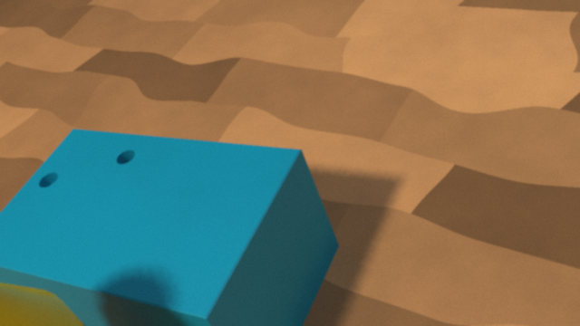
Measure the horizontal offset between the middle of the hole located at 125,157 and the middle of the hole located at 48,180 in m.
0.03 m
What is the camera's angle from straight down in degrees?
49 deg
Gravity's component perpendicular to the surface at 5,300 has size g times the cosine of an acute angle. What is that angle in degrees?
62 deg
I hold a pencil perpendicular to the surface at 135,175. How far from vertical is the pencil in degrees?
0 deg
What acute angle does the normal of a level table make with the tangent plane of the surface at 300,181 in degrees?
0 deg
